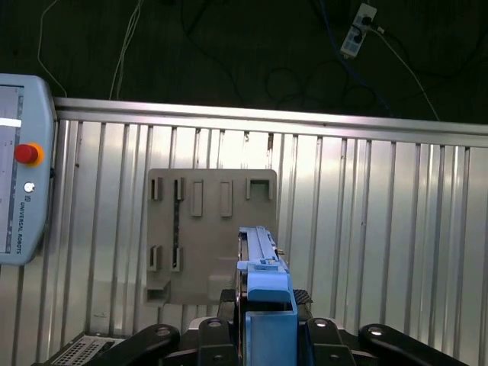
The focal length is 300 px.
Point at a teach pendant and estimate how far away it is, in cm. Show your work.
Pixel: (19, 198)
Opposite edges: (28, 75), (28, 261)
Size in pixels = 261 − 75 = 186 px
Real size ≈ 29.0 cm
Depth = focal length × real size ÷ size in pixels = 300 × 29.0 ÷ 186 = 46.8 cm
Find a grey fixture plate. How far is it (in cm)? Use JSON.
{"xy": [210, 236], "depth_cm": 48.3}
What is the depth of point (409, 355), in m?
0.096
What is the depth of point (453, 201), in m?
0.486
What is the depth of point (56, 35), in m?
1.395
